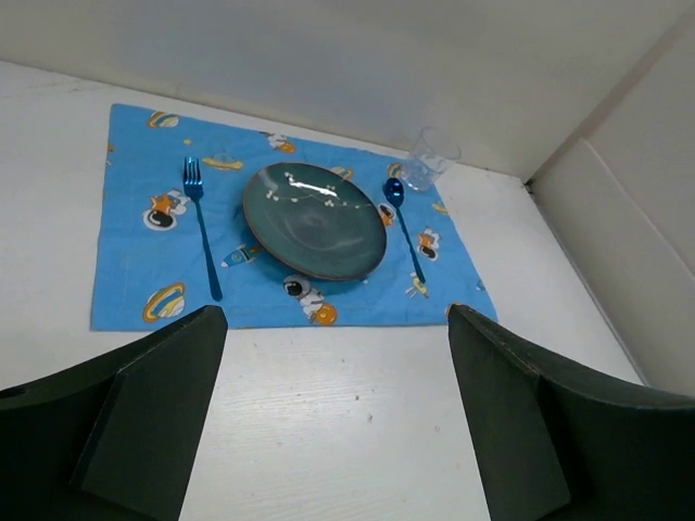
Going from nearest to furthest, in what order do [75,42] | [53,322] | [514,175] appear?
[53,322] < [75,42] < [514,175]

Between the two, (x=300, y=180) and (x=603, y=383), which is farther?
(x=300, y=180)

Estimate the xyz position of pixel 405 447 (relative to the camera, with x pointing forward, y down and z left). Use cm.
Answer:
(47.8, 20.4, -6.2)

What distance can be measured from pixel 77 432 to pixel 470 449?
1.703 ft

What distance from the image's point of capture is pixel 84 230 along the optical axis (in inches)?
18.22

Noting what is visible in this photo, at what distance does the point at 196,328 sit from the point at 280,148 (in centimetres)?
60.8

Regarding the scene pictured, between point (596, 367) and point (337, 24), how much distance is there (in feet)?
2.258

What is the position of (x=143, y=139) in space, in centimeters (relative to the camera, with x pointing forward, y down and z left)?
(57.7, -17.4, 28.3)

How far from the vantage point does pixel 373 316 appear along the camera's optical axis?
56.6 centimetres

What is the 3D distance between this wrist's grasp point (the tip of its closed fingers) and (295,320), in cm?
37.1

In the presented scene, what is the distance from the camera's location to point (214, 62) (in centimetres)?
62.3

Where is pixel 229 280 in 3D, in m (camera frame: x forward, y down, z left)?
(0.505, 0.017, 0.144)

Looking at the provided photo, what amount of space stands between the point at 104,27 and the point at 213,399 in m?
0.501

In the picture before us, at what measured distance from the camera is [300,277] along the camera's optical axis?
0.552m

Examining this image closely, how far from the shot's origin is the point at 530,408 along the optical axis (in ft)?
0.267

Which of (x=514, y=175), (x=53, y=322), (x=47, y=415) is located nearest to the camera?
(x=47, y=415)

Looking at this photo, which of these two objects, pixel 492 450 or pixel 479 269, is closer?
pixel 492 450

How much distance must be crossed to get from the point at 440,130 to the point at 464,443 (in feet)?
1.905

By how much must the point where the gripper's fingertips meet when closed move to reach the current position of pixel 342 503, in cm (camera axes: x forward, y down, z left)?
(26.6, 21.7, 0.2)

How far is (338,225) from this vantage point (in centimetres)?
62.9

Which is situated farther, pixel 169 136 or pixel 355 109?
pixel 355 109

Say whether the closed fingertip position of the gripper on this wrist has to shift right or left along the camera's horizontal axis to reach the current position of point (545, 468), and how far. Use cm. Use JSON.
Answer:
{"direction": "right", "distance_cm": 4.1}

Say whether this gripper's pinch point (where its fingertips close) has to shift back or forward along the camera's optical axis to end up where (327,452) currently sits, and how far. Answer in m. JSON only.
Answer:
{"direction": "forward", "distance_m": 0.288}

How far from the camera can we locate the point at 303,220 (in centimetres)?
60.6

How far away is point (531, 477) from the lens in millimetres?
82

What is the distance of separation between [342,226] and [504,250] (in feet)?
1.134

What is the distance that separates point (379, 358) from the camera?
533 millimetres
